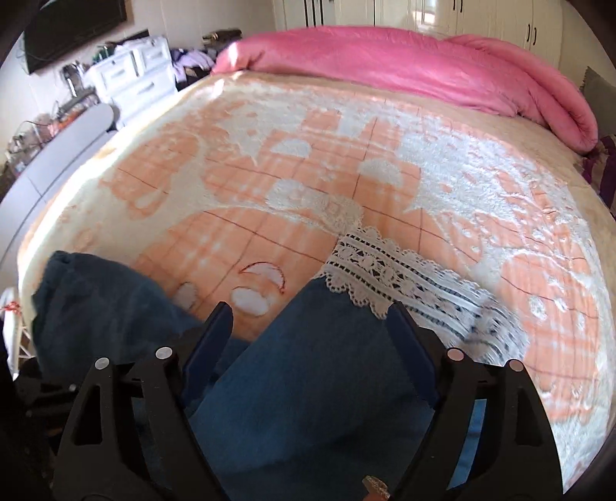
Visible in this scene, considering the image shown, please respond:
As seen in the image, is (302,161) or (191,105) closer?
(302,161)

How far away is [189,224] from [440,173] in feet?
1.01

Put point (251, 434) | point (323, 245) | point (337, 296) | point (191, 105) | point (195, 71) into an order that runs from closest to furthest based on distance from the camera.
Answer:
point (251, 434) → point (337, 296) → point (323, 245) → point (191, 105) → point (195, 71)

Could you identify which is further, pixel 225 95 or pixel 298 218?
pixel 225 95

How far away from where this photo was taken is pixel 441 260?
18.9cm

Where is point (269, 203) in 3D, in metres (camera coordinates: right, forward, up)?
(-0.041, 0.240, 0.044)

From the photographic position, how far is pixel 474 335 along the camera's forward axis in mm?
145

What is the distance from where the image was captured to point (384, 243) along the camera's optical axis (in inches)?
8.00

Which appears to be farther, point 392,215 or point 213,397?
point 392,215

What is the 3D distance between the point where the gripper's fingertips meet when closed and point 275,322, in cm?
3.5

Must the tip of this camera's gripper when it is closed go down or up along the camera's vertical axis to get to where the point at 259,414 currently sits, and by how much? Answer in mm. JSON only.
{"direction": "down", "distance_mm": 64}

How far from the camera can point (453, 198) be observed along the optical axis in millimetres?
235

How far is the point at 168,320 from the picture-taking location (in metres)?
0.15

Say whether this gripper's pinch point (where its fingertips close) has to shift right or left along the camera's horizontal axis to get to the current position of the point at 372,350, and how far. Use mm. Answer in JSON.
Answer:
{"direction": "right", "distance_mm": 40}

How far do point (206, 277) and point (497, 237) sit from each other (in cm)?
29.8

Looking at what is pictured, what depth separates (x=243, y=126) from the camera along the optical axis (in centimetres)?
35.8

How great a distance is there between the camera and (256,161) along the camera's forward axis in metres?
0.29

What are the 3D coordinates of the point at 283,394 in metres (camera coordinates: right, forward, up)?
(-0.015, 0.122, -0.089)

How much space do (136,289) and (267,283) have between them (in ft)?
0.40

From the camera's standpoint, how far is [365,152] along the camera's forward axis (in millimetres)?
292

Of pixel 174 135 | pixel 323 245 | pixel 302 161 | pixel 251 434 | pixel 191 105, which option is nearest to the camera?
pixel 251 434

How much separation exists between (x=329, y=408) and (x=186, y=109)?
2.143ft

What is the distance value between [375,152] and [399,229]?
0.14m

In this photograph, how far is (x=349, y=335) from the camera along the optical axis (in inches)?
5.77

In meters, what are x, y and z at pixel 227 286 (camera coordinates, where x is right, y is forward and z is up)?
(-0.067, 0.186, -0.033)

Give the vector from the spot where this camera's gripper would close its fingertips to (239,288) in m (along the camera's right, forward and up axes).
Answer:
(-0.057, 0.056, 0.003)

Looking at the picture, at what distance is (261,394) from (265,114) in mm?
429
